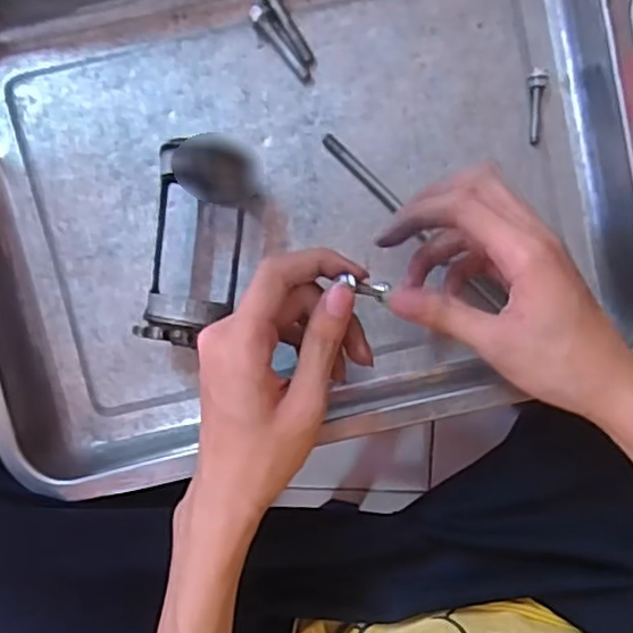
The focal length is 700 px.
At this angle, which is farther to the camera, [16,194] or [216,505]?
[16,194]

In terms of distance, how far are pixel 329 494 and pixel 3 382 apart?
0.51m

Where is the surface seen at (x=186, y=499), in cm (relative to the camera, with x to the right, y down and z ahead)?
(-6.7, 9.7, 35.9)

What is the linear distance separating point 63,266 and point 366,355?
0.20 m

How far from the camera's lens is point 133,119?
17.89 inches

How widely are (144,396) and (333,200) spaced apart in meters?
0.17

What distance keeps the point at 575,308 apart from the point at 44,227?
12.37 inches

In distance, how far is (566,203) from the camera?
1.420 ft

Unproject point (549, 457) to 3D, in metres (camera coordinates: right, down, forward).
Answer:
(0.148, 0.090, 0.424)

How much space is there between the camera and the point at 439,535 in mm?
441

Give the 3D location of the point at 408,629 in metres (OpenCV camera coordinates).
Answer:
(0.061, 0.208, 0.432)

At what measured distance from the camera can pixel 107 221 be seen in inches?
17.74

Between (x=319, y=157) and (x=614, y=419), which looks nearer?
(x=614, y=419)

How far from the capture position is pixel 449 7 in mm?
446

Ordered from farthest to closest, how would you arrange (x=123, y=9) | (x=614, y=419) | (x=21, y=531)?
1. (x=123, y=9)
2. (x=21, y=531)
3. (x=614, y=419)

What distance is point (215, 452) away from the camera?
34.5 cm

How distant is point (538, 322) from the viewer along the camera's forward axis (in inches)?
13.26

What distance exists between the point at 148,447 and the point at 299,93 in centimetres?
23.4

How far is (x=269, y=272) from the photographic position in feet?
1.10

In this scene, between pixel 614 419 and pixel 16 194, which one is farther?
pixel 16 194

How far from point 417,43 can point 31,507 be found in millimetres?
360

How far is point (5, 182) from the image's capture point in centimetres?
45.3

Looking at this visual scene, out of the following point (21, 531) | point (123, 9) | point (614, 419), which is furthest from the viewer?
point (123, 9)
